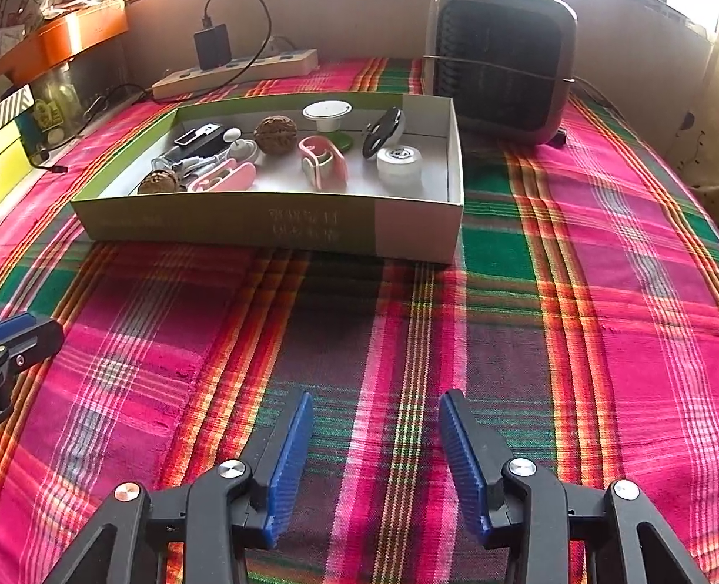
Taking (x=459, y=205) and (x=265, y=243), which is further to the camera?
(x=265, y=243)

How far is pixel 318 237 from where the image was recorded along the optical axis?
171 mm

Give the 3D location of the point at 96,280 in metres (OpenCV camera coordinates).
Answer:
(-0.160, -0.009, 0.178)

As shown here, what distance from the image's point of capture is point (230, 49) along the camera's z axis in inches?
17.12

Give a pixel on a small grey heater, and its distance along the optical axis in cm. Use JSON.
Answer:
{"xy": [502, 61], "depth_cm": 21.1}

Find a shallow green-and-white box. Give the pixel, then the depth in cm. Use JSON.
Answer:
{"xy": [270, 222], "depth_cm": 16.9}

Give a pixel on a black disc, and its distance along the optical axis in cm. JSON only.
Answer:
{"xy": [383, 131], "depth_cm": 21.8}

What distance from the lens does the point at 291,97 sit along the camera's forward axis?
0.254 metres

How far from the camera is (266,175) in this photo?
0.231 metres

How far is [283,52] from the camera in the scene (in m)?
0.442

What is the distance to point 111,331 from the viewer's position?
0.152m

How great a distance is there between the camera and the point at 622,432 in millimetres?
108

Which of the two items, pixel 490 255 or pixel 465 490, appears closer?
pixel 465 490

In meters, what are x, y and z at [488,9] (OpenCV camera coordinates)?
(0.090, -0.206, 0.189)

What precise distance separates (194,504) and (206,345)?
9.3cm

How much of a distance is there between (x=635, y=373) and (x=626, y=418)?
0.080ft

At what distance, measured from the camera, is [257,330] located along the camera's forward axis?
15.0cm

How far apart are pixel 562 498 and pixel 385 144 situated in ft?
0.678

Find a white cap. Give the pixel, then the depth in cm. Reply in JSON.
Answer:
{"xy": [400, 164], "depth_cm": 19.9}

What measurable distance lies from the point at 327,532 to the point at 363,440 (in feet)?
0.114

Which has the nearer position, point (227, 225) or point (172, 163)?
point (227, 225)
